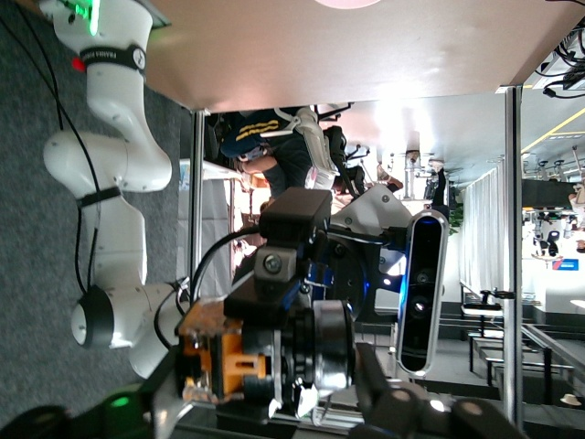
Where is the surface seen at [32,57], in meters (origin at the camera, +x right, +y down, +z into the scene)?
(-0.622, -0.393, 0.832)

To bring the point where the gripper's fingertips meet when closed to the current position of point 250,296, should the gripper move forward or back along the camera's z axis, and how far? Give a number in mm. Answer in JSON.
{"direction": "back", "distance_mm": 22}

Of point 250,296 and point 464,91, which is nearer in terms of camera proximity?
point 250,296

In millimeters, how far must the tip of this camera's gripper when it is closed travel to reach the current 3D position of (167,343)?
453

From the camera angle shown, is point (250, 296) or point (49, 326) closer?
point (250, 296)

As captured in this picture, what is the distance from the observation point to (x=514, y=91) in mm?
1201

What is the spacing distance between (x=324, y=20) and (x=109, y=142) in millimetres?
552

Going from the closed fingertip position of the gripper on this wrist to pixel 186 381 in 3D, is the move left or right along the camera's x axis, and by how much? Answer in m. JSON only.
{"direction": "left", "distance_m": 0.033}

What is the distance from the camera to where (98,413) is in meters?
0.111

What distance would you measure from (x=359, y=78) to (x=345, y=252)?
0.999 meters

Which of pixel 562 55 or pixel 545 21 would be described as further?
pixel 562 55

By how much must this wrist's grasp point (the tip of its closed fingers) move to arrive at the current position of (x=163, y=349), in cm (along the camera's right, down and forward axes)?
(-20.3, 14.1, 40.3)

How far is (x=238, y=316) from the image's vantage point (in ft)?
0.458

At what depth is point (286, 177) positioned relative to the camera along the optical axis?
257.0 cm

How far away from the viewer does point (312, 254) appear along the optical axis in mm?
217

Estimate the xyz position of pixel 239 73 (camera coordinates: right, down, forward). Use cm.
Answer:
(-17.4, -46.8, 110.5)

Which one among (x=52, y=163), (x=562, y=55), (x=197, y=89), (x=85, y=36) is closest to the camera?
(x=52, y=163)

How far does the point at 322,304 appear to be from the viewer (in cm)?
15.0

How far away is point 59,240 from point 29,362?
0.300 metres

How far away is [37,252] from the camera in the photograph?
863 millimetres

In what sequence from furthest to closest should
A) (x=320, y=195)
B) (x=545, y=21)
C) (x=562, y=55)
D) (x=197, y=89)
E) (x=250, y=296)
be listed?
(x=197, y=89) → (x=562, y=55) → (x=545, y=21) → (x=320, y=195) → (x=250, y=296)

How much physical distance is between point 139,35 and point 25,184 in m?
0.442

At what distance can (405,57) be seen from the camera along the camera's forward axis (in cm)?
99.9

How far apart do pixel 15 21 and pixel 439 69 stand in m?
1.102

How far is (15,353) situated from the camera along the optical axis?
2.663 ft

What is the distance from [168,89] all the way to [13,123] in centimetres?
52.8

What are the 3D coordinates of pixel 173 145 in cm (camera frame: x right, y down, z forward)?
(-49.8, -31.5, 143.7)
